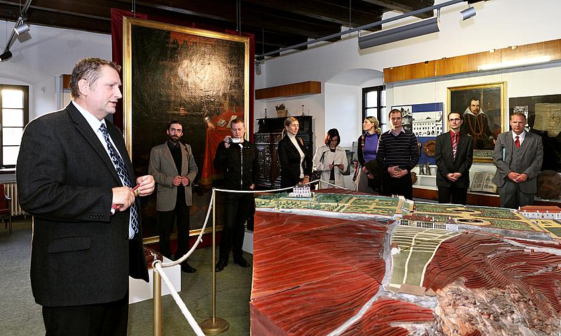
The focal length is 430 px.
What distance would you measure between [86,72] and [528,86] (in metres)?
5.40

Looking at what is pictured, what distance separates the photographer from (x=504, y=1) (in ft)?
20.3

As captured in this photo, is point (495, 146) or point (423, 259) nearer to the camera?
point (423, 259)

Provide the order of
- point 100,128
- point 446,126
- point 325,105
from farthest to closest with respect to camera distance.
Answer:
point 325,105 > point 446,126 > point 100,128

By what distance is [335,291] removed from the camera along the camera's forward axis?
1.44 metres

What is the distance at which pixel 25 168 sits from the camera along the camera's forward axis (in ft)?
5.87

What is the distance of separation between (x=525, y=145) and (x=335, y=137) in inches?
105

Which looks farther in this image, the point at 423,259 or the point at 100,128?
the point at 100,128

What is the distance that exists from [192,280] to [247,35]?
388cm

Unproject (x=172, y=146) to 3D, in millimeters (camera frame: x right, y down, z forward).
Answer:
(-1404, -274, 5535)

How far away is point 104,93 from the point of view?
80.0 inches

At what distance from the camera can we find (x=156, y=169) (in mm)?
5402

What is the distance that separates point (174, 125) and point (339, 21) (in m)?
4.13

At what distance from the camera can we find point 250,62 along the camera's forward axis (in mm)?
6867

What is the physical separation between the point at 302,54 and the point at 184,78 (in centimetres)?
494

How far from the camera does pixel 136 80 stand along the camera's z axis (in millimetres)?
5637

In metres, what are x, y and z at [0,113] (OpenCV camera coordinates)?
(-6.03, -1.18, 9.20)

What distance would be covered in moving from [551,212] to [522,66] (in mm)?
3559

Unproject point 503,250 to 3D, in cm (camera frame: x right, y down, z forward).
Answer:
(98, 36, 188)

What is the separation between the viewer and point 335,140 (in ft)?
22.4

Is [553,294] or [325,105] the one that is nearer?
[553,294]

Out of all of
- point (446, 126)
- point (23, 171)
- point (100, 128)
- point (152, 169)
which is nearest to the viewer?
point (23, 171)

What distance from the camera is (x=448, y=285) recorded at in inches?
56.7
